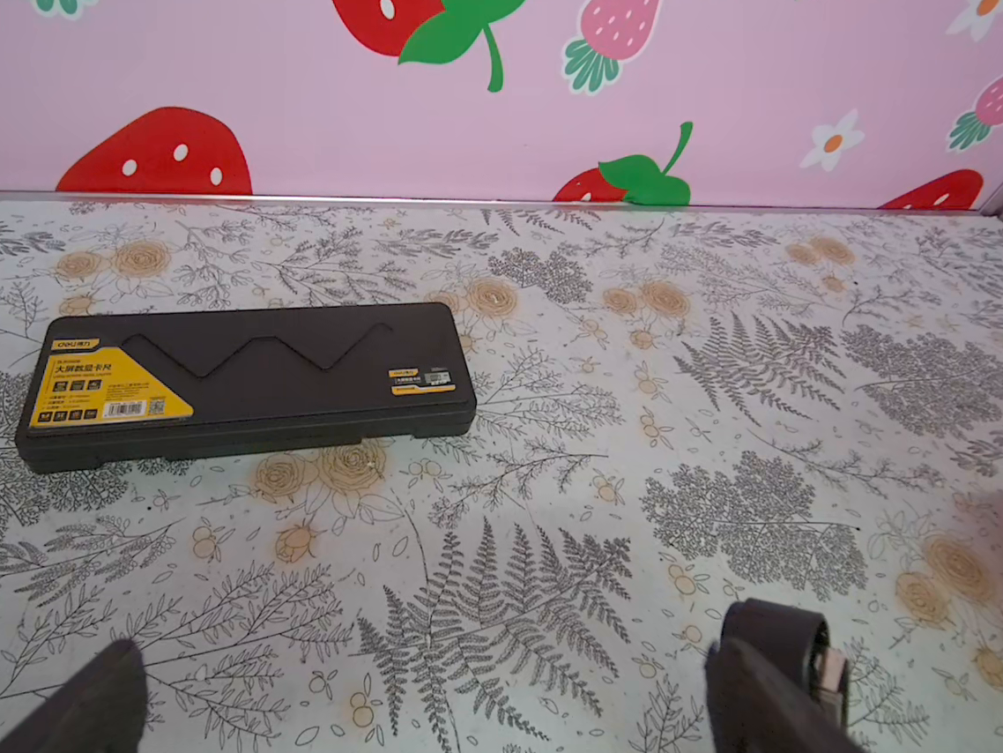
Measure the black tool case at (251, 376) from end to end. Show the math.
Actual size ≈ 24.5 cm
Edge pixels: (26, 397), (463, 357)
Size in pixels = √((463 − 26)² + (397 − 357)²) = 439 px
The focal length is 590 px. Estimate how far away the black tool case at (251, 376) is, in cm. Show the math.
Depth = focal length × actual size ÷ size in pixels = 590 × 24.5 ÷ 439 = 32.9 cm
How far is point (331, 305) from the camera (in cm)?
39.2
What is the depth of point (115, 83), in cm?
45.0
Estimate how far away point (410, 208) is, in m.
0.520
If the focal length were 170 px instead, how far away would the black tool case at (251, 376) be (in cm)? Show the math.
Depth = focal length × actual size ÷ size in pixels = 170 × 24.5 ÷ 439 = 9.5 cm
